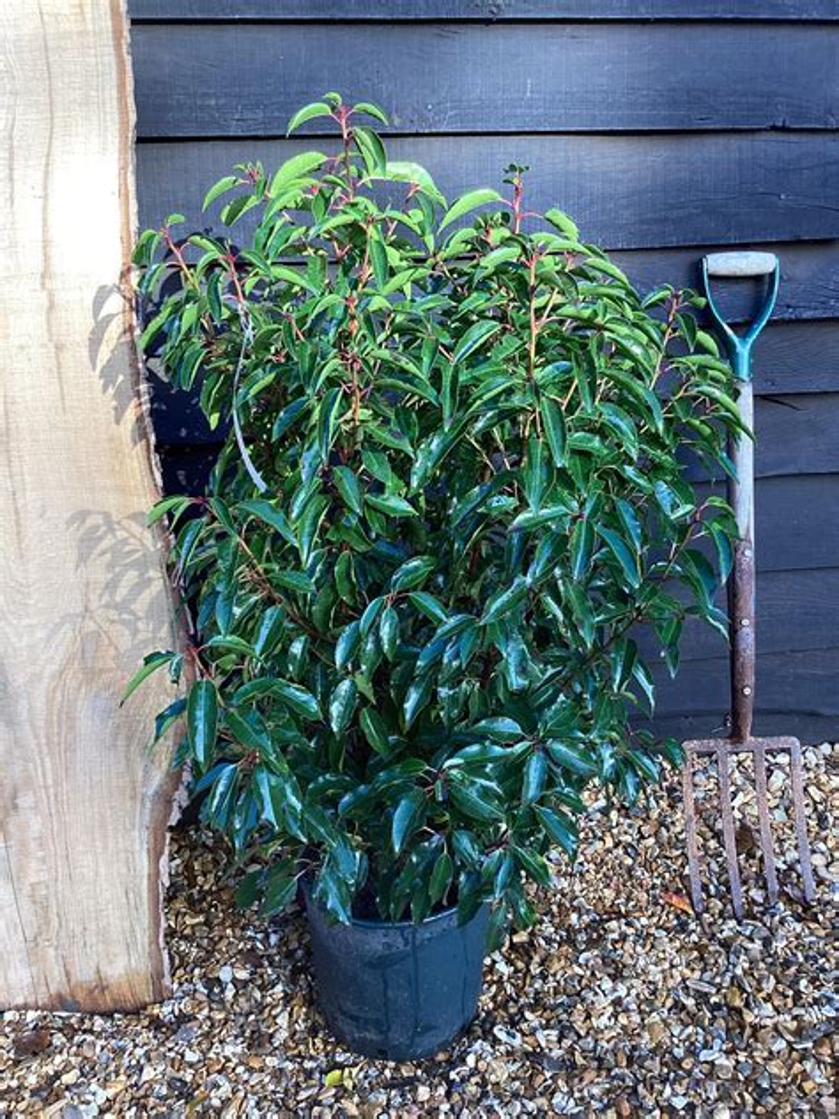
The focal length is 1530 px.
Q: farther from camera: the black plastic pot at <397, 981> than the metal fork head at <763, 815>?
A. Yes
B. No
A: B.
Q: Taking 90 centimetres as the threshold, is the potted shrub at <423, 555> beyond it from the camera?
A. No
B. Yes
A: B.
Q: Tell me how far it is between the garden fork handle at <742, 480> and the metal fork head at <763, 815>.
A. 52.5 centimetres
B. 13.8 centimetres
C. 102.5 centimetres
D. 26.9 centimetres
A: A.
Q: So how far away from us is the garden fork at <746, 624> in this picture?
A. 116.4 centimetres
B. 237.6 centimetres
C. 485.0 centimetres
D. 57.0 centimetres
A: B.
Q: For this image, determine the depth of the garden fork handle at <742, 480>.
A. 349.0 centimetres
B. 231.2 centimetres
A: B.
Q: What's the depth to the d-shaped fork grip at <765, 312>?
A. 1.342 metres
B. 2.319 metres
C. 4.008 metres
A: B.
